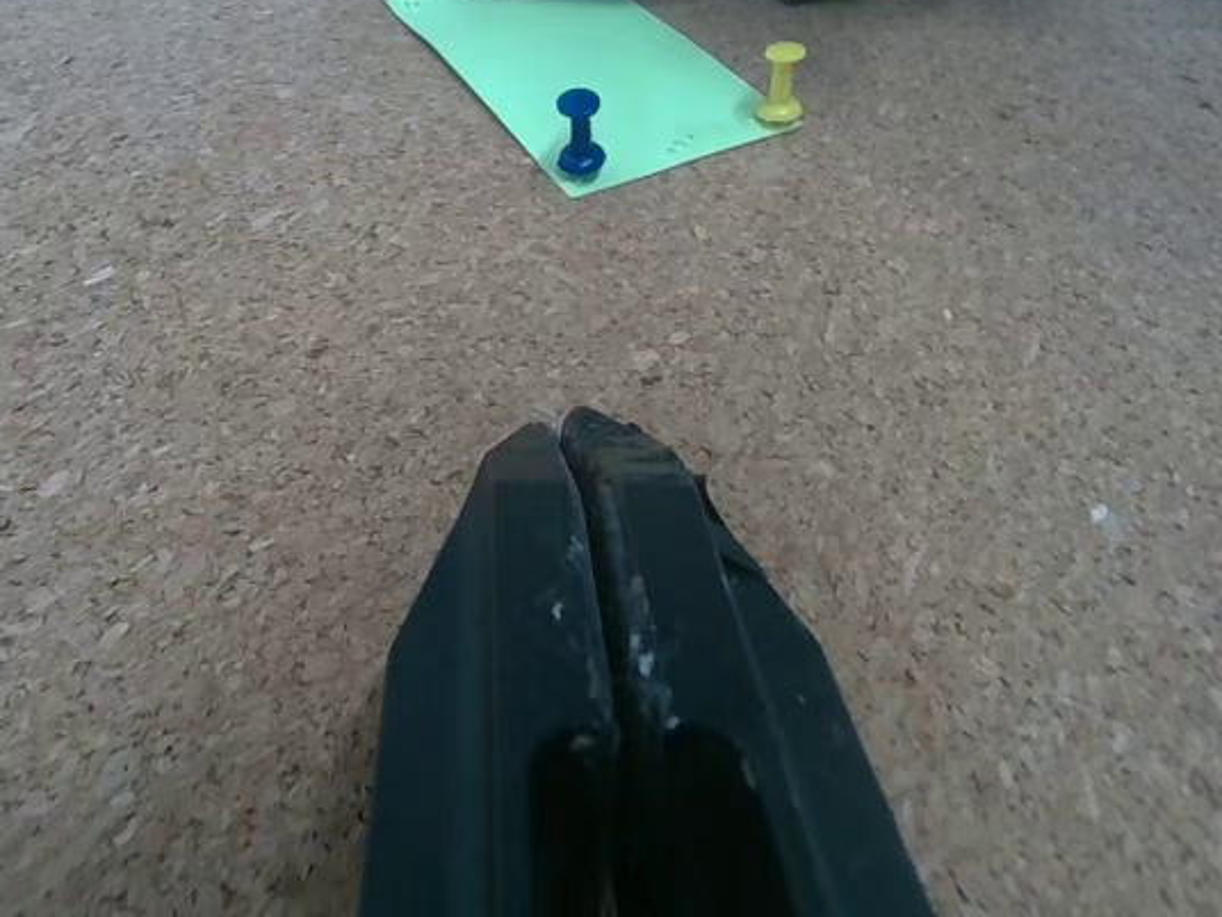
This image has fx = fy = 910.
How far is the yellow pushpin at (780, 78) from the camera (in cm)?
15.5
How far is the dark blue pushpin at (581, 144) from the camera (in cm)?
14.3
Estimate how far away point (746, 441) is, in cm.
11.3
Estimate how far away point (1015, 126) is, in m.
0.165
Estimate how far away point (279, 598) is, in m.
0.096
